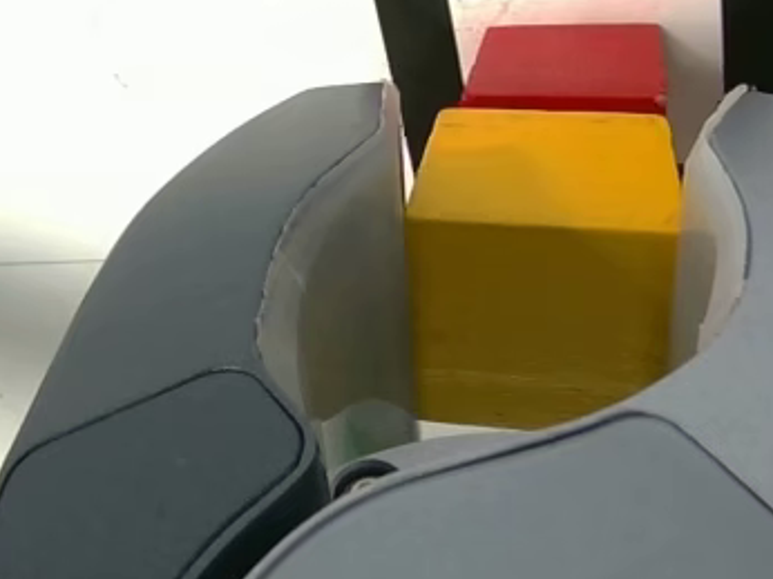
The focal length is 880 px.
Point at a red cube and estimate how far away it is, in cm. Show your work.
Location: (575, 65)
Opposite edges: (472, 69), (664, 69)
Size in pixels = 664 − 472 = 192 px
Real size ≈ 3.9 cm
Distance from the camera = focal length × real size ÷ size in pixels = 880 × 3.9 ÷ 192 = 17.9 cm
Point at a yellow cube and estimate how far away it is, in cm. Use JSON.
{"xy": [579, 338], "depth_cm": 12.2}
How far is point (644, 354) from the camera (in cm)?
12.1
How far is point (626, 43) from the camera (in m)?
0.190
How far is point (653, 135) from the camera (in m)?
0.137
